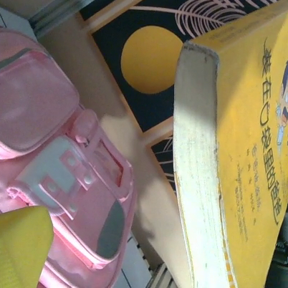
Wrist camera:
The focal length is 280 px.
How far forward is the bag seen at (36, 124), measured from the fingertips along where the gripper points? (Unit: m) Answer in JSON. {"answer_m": 0.239}
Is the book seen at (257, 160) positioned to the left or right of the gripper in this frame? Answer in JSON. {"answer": "right"}
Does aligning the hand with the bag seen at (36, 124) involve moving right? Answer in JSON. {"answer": false}
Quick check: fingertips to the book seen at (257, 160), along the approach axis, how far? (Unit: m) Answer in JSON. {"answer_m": 0.046}
